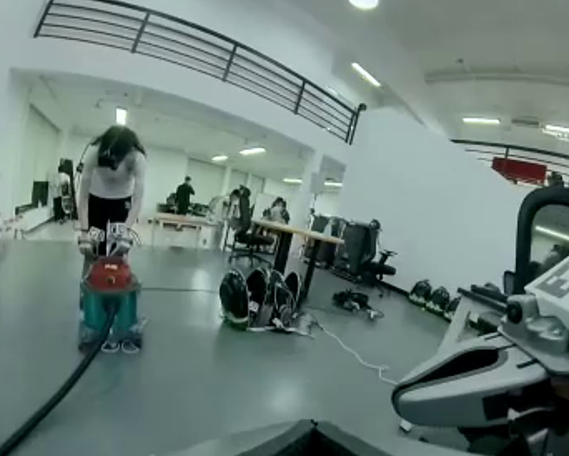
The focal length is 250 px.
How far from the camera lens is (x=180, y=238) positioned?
476.7cm

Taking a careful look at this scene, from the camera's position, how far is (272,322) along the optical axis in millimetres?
1790

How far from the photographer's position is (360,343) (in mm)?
1833

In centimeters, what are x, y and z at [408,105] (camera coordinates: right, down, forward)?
(340.3, -368.4, 676.2)

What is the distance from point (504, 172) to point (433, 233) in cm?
259.1

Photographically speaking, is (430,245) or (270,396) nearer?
(270,396)

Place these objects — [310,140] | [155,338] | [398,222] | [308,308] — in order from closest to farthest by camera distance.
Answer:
[155,338], [308,308], [398,222], [310,140]

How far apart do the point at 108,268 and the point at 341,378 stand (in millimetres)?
1467

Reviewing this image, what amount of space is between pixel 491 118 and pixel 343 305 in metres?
8.292

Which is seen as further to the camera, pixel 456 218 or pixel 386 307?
pixel 456 218

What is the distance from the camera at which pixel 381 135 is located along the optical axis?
513.4cm

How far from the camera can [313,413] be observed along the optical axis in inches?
37.67

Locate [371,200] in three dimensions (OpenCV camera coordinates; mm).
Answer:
(1729, -599, 4978)

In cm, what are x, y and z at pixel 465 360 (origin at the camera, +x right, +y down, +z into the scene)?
(15.1, 10.2, 15.7)

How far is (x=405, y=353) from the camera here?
1781 millimetres

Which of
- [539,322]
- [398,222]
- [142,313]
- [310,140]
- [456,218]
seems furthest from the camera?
[310,140]

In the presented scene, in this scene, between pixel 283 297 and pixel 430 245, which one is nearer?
pixel 283 297

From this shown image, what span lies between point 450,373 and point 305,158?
6053 millimetres

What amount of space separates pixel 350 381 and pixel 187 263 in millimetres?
2680

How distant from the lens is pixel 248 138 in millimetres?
5701

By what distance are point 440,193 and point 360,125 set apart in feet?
8.507

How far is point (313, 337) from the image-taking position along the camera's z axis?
5.941 ft

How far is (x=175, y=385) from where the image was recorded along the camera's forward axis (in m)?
0.993
